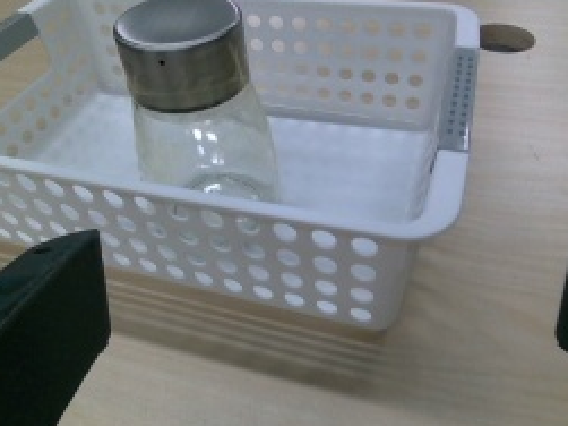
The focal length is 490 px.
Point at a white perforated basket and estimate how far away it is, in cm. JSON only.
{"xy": [397, 275], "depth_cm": 17.3}
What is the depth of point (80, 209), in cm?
20.5
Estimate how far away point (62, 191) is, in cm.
19.9
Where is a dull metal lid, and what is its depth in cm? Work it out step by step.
Position in the image: (193, 91)
Edges: (121, 59), (242, 46)
Span in pixels = √((242 - 121)² + (59 - 46)²) = 122 px
Actual span ≈ 4.6 cm
Depth = focal length × actual span / span in pixels = 490 × 4.6 / 122 = 18.5 cm
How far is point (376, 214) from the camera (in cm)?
25.7
